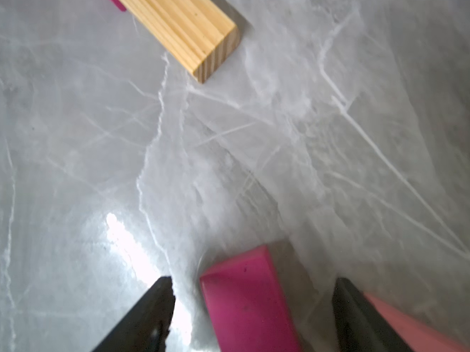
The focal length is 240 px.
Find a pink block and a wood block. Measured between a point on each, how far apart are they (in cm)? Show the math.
Pink block: at (249, 314), depth ≈ 9.3 cm
Wood block: at (185, 21), depth ≈ 11.0 cm
Difference across the image ≈ 11.9 cm
Depth difference = 11.0 − 9.3 = 1.7 cm
Distance = √(difference across the image² + depth difference²) = √(11.9² + 1.7²) = 12.0 cm
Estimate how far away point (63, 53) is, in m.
0.130
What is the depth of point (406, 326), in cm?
9.2
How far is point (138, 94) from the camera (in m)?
0.123
